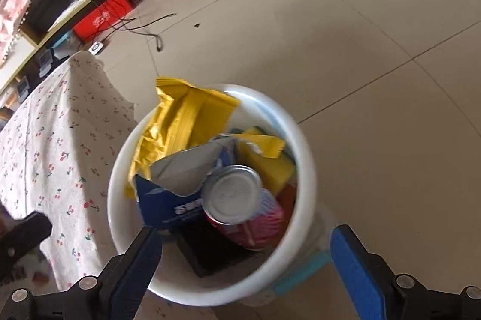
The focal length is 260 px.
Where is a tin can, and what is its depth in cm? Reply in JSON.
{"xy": [239, 207], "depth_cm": 20.7}
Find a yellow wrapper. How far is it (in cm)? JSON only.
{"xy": [189, 116], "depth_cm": 22.3}
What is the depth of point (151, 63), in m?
0.769
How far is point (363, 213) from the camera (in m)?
0.448
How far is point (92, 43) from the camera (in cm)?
96.5
